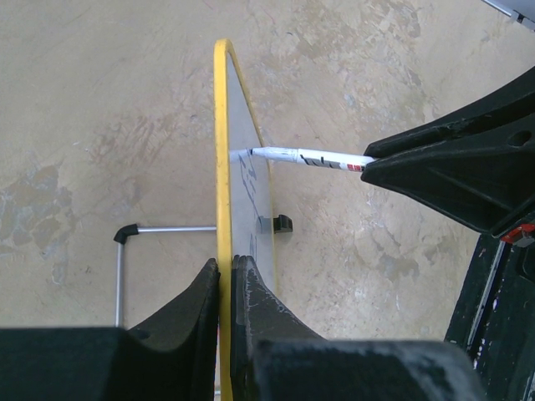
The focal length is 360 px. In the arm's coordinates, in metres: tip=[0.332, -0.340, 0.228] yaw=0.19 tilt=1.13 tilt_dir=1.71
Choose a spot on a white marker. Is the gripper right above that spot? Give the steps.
White marker: at (304, 156)
Going straight down, the gripper lands at: (218, 288)
Error right in the image: about 0.047 m
Error up in the image: about 0.073 m
Image right, in the arm's axes = (cos(yaw), sin(yaw)) = (cos(0.19), sin(0.19)) = (0.982, 0.189)
Image up, in the arm's axes = (-sin(yaw), cos(yaw)) = (-0.189, 0.982)
Move = error right * image right + error up * image up = 0.047 * (0.982, 0.189) + 0.073 * (-0.189, 0.982) = (0.032, 0.081) m
Target = tip + move = (0.332, -0.340) + (0.032, 0.081) = (0.364, -0.259) m
Length of the move = sqrt(0.032^2 + 0.081^2) = 0.087 m
Lined up (within 0.02 m)? 0.087 >= 0.02, so no
